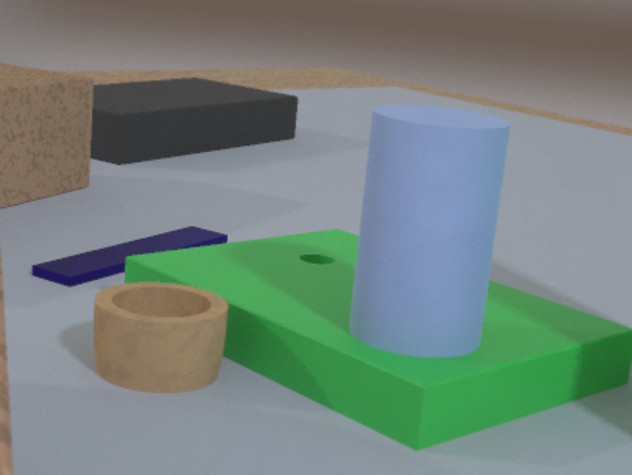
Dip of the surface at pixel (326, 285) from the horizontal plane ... 0 deg
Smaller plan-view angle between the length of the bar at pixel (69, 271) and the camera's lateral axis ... 58 deg
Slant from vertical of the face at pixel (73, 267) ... 89 deg
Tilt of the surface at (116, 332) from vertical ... 1 deg
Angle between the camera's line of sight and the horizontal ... 14 deg
